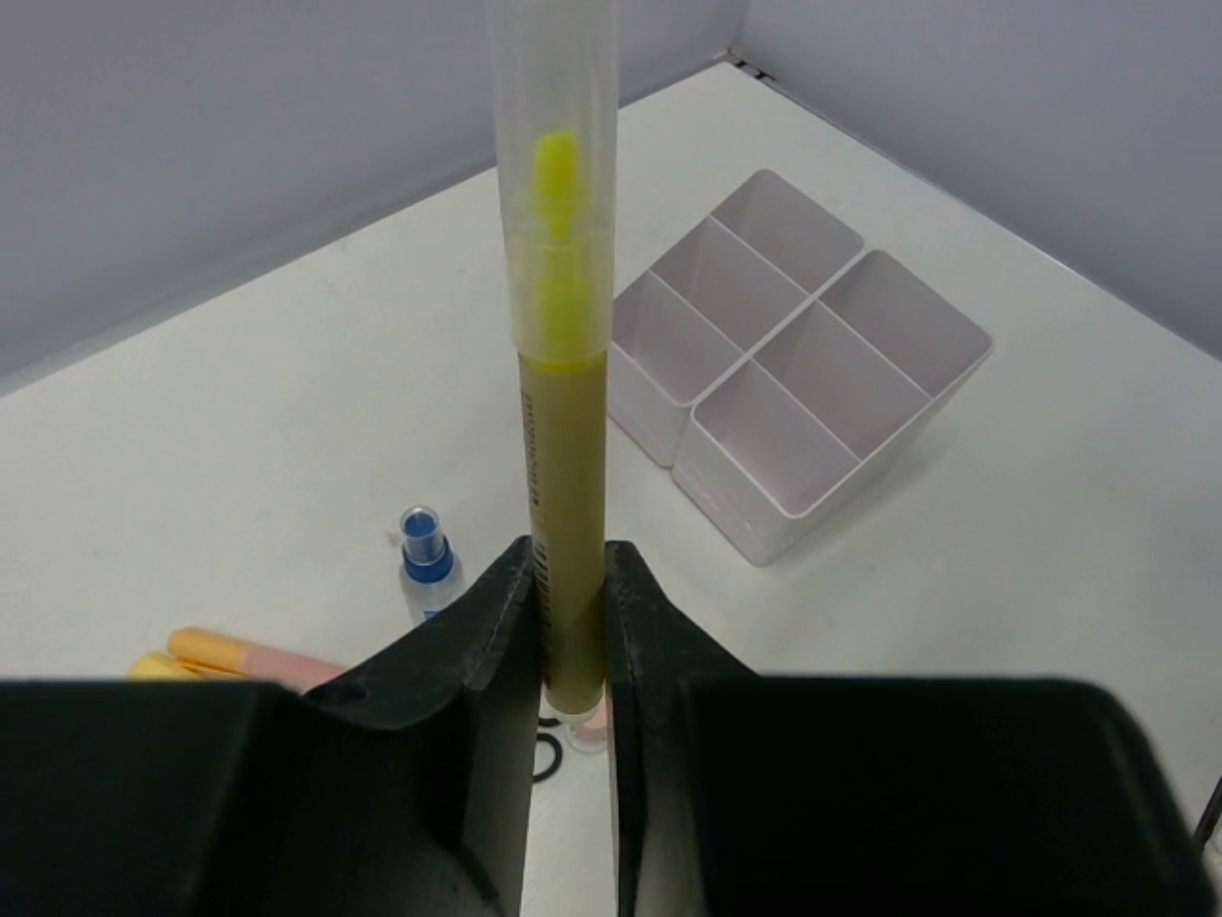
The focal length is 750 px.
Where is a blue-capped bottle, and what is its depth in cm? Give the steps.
Pixel: (430, 572)
Opposite edges: (402, 570), (453, 550)
Apparent span = √((453 − 402)² + (570 − 550)²) = 55 px
Physical span ≈ 2.5 cm
Depth = focal length × physical span / apparent span = 750 × 2.5 / 55 = 34.1 cm
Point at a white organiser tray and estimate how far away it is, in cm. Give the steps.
Pixel: (783, 354)
Opposite edges: (666, 465), (884, 254)
Apparent span = √((884 − 666)² + (465 − 254)²) = 303 px
Physical span ≈ 18.9 cm
Depth = focal length × physical span / apparent span = 750 × 18.9 / 303 = 46.8 cm
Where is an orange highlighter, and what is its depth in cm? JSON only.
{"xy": [218, 650], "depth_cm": 40.0}
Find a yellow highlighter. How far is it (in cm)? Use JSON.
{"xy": [554, 46], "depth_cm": 6.3}
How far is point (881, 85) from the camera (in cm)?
77.4
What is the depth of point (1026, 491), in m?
0.534
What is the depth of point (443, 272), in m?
0.600
